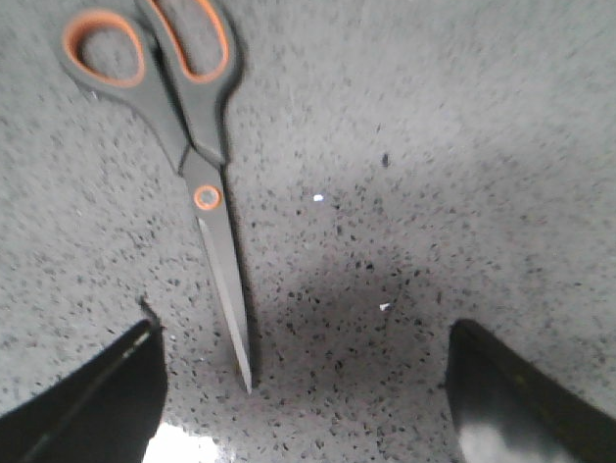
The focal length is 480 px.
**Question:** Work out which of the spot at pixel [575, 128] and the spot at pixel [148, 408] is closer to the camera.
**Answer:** spot at pixel [148, 408]

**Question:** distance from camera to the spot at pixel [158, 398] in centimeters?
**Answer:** 10.5

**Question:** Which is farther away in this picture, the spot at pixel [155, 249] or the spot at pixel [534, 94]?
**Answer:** spot at pixel [534, 94]

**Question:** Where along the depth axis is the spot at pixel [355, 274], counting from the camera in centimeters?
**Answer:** 21.1

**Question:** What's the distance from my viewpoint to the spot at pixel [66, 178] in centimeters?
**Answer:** 21.2

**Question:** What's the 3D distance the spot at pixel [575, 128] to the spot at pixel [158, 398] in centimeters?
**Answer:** 22.8

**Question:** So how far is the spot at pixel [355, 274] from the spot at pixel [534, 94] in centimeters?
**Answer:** 13.0

